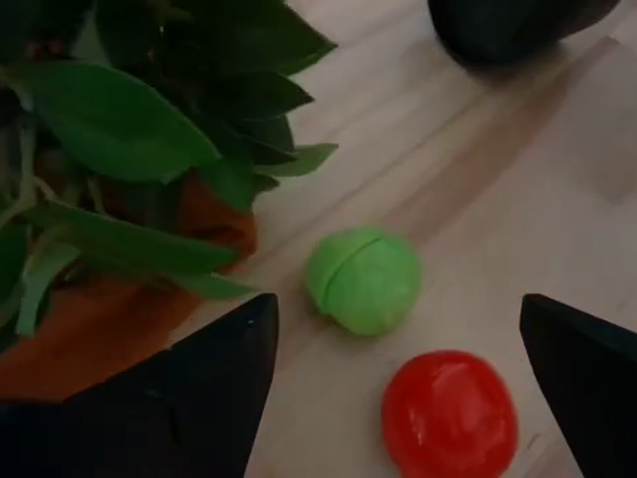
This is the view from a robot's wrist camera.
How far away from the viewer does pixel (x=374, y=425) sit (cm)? 19.0cm
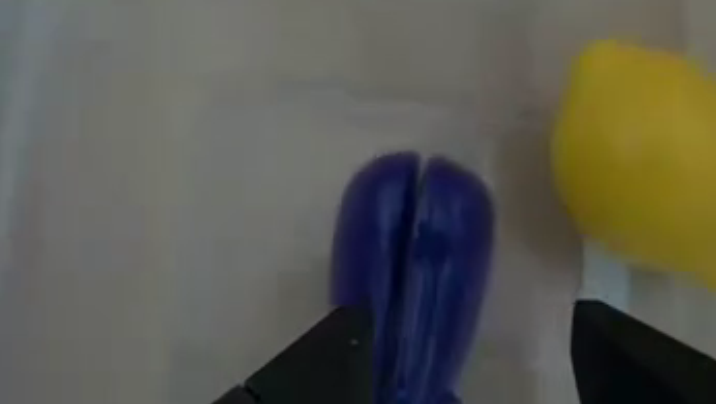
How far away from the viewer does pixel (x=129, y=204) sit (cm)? 16.0cm
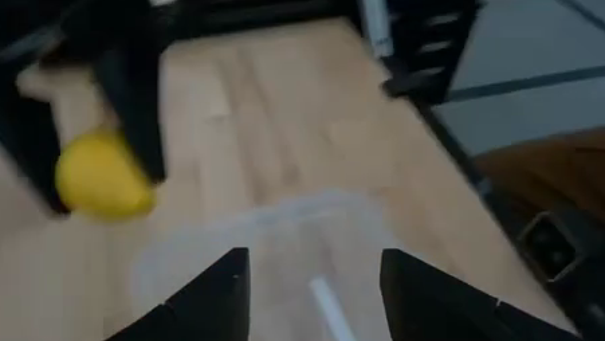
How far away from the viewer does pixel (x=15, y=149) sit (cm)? 19.0cm
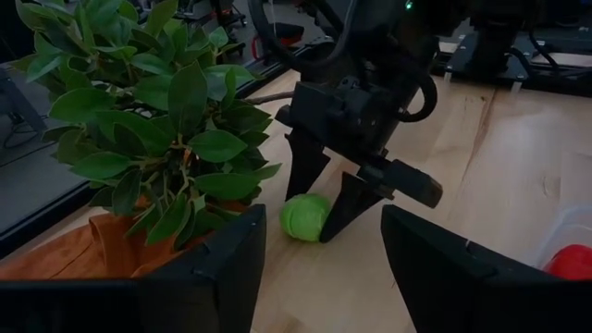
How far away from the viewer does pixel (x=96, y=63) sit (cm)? 20.1cm
